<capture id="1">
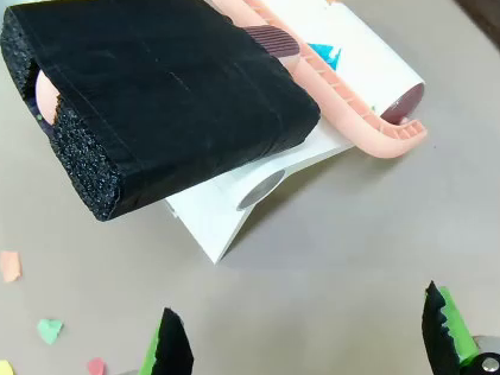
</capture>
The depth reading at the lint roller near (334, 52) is 179 millimetres.
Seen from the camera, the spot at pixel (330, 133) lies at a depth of 174 millimetres.
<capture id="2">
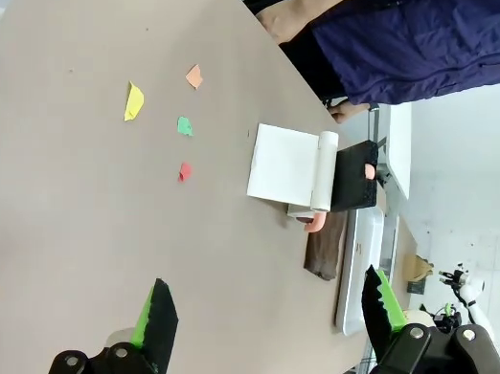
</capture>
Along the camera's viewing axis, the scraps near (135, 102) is 299 millimetres out.
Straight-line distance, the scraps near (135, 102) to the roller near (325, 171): 259 millimetres.
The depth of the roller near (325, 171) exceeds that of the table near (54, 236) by 210 millimetres.
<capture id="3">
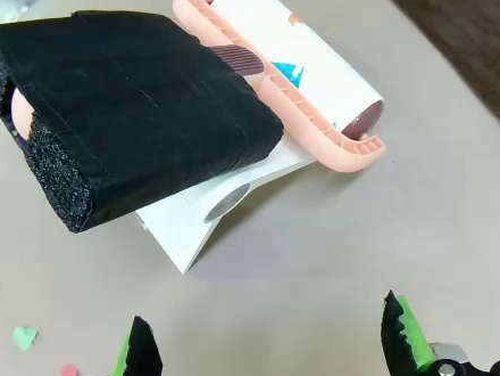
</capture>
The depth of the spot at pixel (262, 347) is 231 millimetres.
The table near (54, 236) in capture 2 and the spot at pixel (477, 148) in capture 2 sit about 4322 millimetres from each other.
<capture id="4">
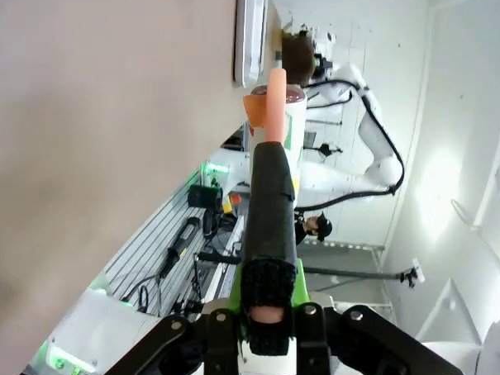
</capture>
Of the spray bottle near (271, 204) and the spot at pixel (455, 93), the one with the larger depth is the spot at pixel (455, 93).
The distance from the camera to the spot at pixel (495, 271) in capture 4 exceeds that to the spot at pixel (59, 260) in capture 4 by 1488 millimetres.
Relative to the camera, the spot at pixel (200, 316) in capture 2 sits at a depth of 378 millimetres.
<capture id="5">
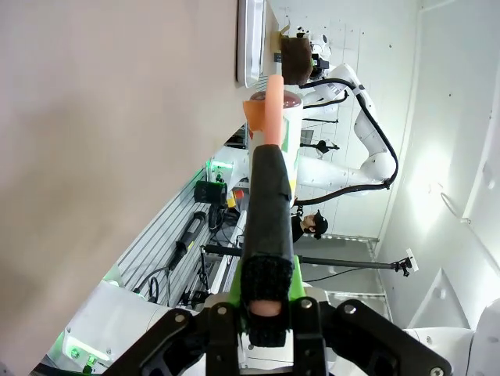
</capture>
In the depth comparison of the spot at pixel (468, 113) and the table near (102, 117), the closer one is the table near (102, 117).
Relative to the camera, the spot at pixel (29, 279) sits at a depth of 165 millimetres.
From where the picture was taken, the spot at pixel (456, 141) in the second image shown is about 3494 millimetres away.
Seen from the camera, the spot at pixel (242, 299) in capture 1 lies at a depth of 242 millimetres.
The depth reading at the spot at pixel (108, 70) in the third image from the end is 121 millimetres.
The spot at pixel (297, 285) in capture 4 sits 122 millimetres from the camera.
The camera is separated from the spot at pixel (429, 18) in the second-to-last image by 3287 millimetres.
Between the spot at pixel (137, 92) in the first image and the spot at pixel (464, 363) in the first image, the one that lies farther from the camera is the spot at pixel (137, 92) in the first image.
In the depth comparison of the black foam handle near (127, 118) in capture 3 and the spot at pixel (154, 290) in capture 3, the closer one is the black foam handle near (127, 118) in capture 3.
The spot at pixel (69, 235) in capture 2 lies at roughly 247 millimetres from the camera.
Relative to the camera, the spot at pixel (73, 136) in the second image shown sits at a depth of 250 millimetres.
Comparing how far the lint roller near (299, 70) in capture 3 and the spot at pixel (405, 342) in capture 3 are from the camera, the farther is the lint roller near (299, 70) in capture 3.
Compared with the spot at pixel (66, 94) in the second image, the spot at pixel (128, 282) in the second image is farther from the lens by 55 millimetres.
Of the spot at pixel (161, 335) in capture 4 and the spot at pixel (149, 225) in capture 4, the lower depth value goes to the spot at pixel (161, 335) in capture 4.
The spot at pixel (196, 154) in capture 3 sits 119 millimetres from the camera.
